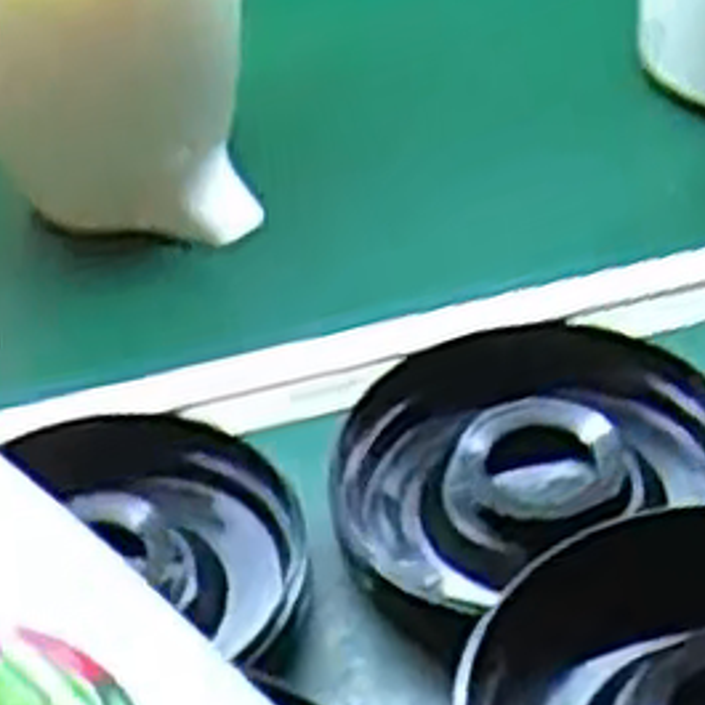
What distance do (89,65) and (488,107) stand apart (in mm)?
423

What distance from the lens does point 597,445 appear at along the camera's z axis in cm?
62.3

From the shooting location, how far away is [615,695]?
49.1 centimetres

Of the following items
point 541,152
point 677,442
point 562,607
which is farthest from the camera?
point 541,152

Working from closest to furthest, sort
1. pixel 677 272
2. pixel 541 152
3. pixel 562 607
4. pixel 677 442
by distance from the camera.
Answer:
pixel 562 607 → pixel 677 442 → pixel 677 272 → pixel 541 152

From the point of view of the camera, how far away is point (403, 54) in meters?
1.128

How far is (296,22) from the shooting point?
3.647ft

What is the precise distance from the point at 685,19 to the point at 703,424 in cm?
26.8

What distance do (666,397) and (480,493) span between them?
0.265 feet

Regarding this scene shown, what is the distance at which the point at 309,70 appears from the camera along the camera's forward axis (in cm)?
110.5

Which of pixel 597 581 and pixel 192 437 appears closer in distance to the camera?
pixel 597 581

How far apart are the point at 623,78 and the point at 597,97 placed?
2.2cm

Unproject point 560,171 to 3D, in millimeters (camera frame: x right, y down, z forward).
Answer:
(138, -120, 1101)

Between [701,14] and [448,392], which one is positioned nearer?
[448,392]

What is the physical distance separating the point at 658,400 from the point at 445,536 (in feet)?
0.319

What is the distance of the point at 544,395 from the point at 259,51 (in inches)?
20.71

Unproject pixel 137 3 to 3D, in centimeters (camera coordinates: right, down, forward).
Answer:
(-9.8, -15.8, 74.1)

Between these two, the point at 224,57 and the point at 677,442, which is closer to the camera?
the point at 677,442

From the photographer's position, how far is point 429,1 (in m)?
1.140

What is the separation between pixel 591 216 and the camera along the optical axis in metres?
1.079

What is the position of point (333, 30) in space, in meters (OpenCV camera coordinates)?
(-0.013, -0.219, 1.116)

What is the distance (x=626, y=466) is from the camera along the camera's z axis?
0.626m

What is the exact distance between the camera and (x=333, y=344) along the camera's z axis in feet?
2.384
